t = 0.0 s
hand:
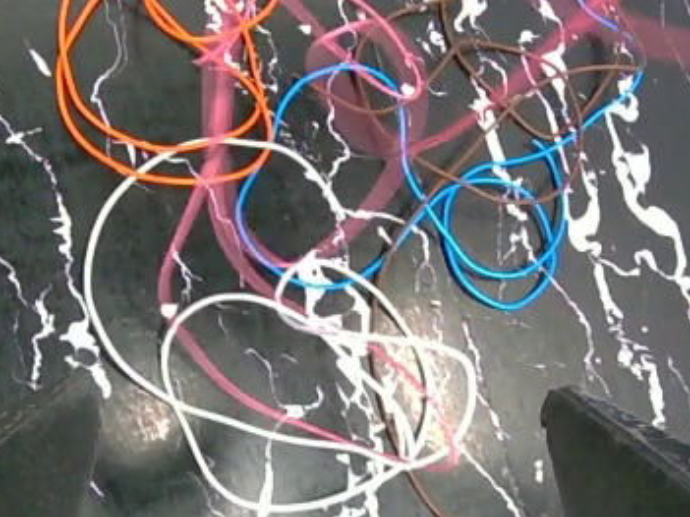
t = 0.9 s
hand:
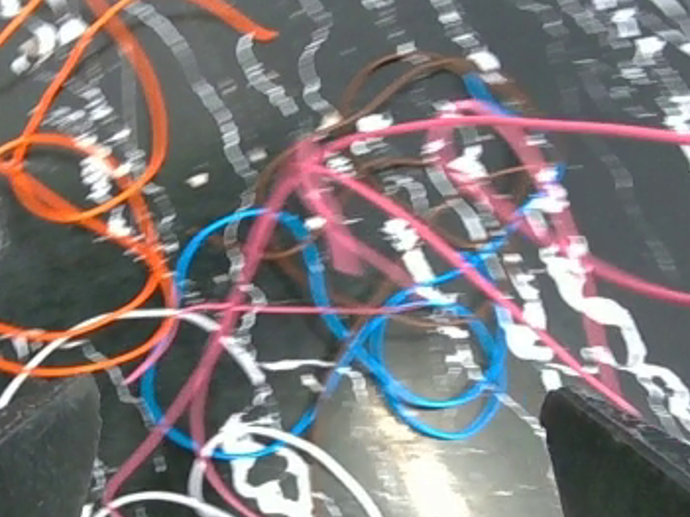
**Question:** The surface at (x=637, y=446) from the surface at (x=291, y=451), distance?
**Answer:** 6.9 in

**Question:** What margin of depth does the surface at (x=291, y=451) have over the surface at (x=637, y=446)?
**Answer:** 6.2 in

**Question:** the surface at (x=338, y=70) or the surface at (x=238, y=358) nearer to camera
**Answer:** the surface at (x=238, y=358)

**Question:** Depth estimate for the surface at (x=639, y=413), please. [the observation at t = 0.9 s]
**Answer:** 13.1 in

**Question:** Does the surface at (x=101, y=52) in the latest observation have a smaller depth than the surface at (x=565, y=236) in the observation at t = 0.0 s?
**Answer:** yes

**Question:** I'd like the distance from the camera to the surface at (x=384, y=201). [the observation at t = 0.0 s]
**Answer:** 12.1 in

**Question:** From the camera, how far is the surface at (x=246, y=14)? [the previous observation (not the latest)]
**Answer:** 11.8 in

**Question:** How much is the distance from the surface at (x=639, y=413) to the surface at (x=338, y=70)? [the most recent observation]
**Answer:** 7.8 in

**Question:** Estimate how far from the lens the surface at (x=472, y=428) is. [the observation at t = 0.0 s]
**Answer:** 11.9 in

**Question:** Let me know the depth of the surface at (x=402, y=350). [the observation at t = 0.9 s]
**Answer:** 11.7 in

